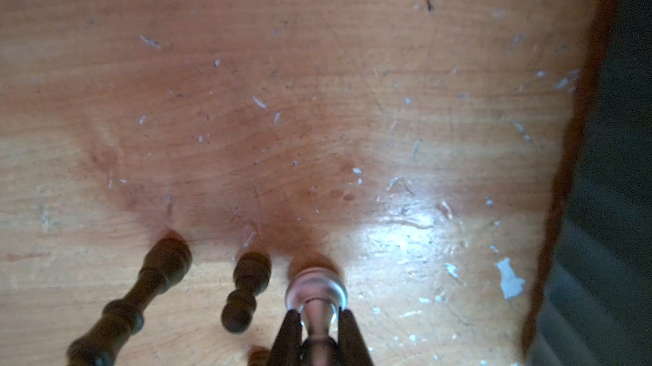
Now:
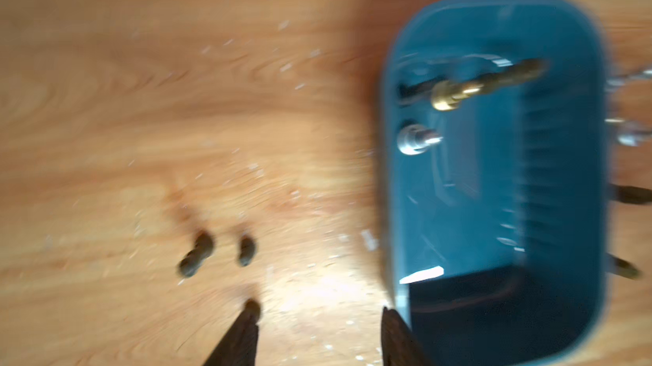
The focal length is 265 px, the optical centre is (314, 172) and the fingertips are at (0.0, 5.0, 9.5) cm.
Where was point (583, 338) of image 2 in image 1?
out of view
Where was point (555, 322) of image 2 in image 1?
out of view
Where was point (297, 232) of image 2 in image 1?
[350, 253]
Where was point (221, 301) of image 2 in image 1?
[211, 344]
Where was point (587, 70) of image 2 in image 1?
out of view
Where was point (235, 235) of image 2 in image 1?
[229, 245]
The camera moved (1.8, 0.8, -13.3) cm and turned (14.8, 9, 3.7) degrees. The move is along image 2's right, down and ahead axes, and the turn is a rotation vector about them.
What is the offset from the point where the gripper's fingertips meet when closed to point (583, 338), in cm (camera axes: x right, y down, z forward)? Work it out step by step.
Match in image 1: out of view, so can't triangulate
Estimated depth ~ 20.0 cm
Right of the camera ~ 20.4 cm
Down from the camera ~ 11.8 cm
Offset = (right, down, depth) - fingertips = (20.4, 11.8, 20.0) - (0.0, 5.0, 9.5) = (20.4, 6.8, 10.5) cm
Between the fingers? no
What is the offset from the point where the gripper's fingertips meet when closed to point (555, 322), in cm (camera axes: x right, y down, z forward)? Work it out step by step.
Match in image 1: out of view, so can't triangulate
Estimated depth ~ 21.8 cm
Right of the camera ~ 19.8 cm
Down from the camera ~ 11.7 cm
Offset = (right, down, depth) - fingertips = (19.8, 11.7, 21.8) - (0.0, 5.0, 9.5) = (19.8, 6.7, 12.3) cm
Between the fingers? no
